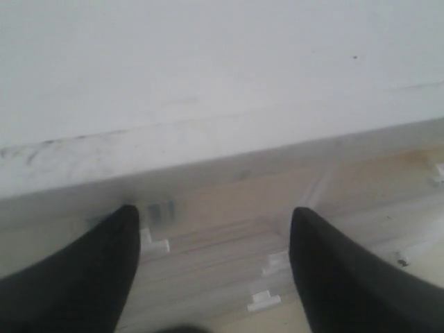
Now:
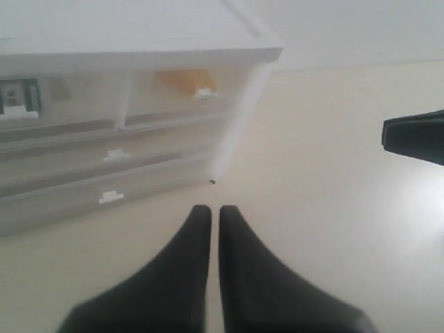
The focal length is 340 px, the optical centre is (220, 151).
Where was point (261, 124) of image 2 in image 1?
out of view
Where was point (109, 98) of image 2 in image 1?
[285, 198]
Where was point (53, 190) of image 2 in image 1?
[187, 302]
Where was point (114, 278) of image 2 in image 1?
out of view
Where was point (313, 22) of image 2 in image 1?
out of view
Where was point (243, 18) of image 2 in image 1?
out of view
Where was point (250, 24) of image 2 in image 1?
out of view
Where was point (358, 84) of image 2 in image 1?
out of view
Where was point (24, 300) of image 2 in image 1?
out of view
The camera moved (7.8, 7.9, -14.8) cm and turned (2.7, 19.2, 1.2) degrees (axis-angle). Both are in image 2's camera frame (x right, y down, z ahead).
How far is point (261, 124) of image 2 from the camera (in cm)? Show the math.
In image 1: out of view, so can't triangulate
Estimated depth ~ 69.1 cm
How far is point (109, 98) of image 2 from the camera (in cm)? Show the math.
In image 1: (285, 198)
Lens distortion: small
With the camera's turn undone = (285, 198) rotated by (-2.7, -19.2, -1.2) degrees = (171, 214)
Shift in y = 214 - 98 = 116 px
Pixels from centre = 214 - 151 = 63 px
Depth = (focal length * move down - pixels from centre * move ahead) / shift = (340 * 7.9 - 63 * (-14.8)) / 116 = (2686 - (-932.4)) / 116 = 3618.4 / 116 = 31.2 cm
